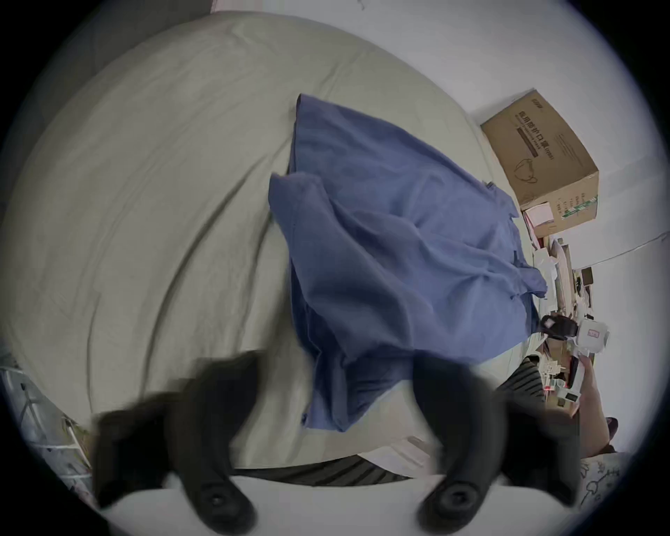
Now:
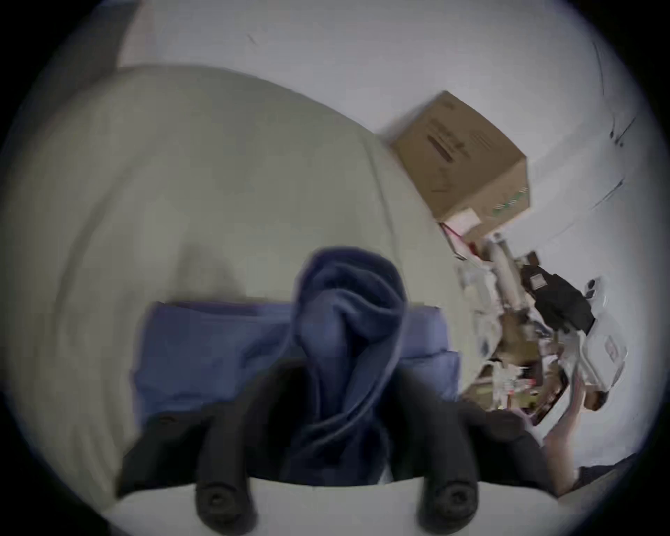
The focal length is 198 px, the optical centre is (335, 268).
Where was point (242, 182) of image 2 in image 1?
[424, 138]
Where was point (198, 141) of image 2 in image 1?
[382, 97]
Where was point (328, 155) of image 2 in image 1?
[454, 132]
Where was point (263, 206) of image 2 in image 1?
hidden
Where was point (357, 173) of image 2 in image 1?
[472, 151]
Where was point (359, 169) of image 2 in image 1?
[472, 148]
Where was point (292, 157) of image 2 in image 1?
[439, 128]
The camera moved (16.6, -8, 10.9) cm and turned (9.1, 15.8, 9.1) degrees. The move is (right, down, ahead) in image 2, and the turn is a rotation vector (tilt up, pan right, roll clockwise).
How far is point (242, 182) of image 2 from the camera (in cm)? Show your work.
Match in image 1: (424, 138)
Lens distortion: too large to triangulate
Depth by eye ≈ 23.8 cm
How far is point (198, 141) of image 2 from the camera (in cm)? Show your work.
Match in image 1: (382, 97)
Lens distortion: too large to triangulate
Depth by eye ≈ 21.4 cm
